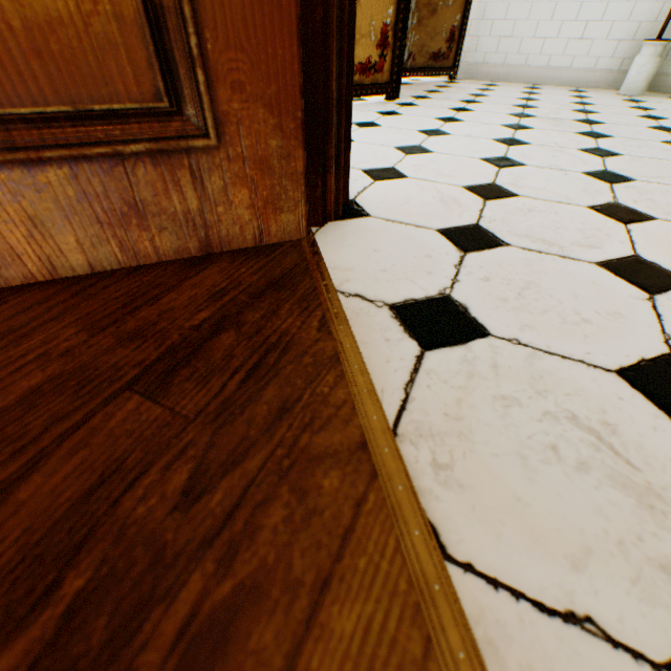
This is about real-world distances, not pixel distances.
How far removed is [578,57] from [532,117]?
2.06 meters

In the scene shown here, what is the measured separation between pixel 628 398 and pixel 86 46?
106 cm

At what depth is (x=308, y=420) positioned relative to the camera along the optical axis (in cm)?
50

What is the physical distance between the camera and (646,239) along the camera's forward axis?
0.96 metres

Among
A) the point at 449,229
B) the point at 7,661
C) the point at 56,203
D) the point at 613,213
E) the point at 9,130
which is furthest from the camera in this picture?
the point at 613,213

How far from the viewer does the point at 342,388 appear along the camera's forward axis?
0.55m

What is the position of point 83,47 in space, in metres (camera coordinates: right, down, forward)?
(-0.42, -0.48, 0.56)

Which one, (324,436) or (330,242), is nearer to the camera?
(324,436)

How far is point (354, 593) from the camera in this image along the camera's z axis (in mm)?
352

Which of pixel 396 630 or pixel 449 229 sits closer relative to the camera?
pixel 396 630

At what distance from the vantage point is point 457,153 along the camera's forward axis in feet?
5.25

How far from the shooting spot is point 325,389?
0.55 m

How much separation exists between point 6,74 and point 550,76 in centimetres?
472

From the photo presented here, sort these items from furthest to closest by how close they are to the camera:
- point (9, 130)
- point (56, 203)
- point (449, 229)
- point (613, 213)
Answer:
point (613, 213)
point (449, 229)
point (56, 203)
point (9, 130)

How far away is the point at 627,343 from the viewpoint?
2.10ft

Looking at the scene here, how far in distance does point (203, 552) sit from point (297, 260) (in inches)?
25.3

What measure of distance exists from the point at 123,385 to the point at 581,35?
493 centimetres

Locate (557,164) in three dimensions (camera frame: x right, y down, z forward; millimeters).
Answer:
(991, -766, 1499)

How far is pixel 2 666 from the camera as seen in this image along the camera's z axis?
31 cm

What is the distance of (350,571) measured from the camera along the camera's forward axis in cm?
37

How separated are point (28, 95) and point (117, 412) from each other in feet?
1.84

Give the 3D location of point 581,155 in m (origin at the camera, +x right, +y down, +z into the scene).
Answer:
(1.18, -0.86, 1.61)

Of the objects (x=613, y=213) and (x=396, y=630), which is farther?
(x=613, y=213)
